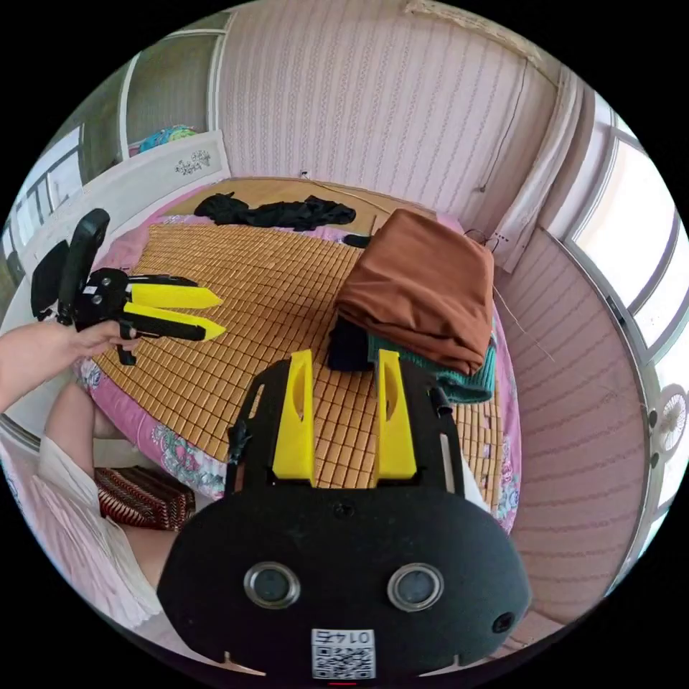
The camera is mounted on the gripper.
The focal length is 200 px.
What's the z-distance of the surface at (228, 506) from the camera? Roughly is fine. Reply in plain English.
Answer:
I'd say 4 cm.
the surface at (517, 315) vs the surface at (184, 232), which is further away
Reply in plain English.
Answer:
The surface at (517, 315) is the farther one.
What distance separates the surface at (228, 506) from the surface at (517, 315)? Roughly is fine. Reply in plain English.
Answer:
They're about 167 cm apart.
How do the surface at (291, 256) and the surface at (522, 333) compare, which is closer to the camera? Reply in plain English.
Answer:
The surface at (291, 256) is in front.
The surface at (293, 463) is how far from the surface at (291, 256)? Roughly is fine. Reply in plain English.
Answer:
Just about 75 cm.
